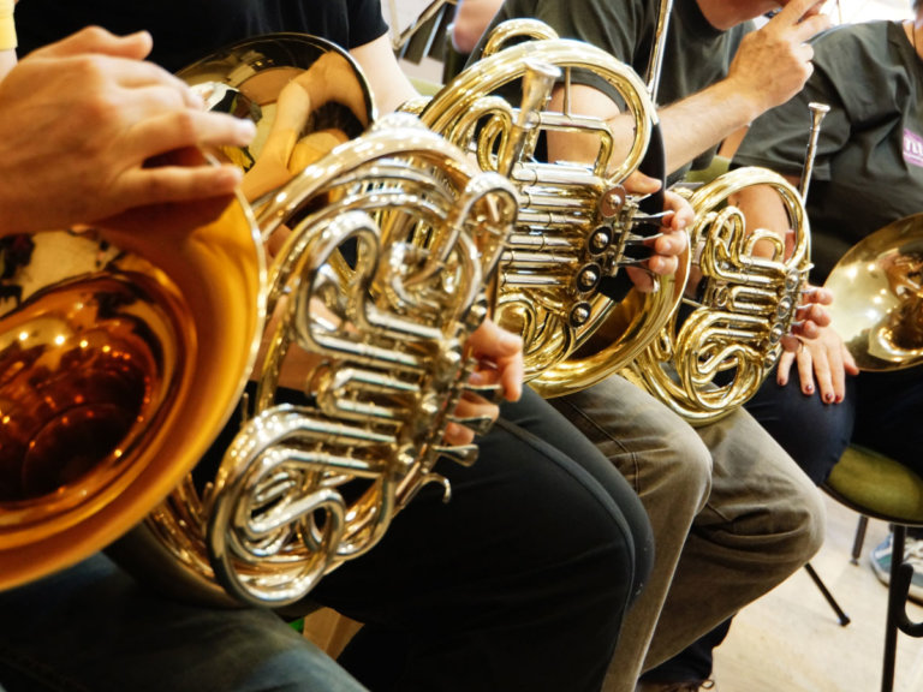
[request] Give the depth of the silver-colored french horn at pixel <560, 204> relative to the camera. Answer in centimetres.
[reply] That's 184.9 centimetres.
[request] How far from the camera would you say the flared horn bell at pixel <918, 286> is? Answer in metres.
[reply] Estimated at 2.415 metres.
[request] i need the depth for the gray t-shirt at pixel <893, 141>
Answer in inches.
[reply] 100.2 inches or so.
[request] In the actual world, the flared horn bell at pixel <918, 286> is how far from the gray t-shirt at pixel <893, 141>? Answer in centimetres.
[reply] Approximately 26.9 centimetres.
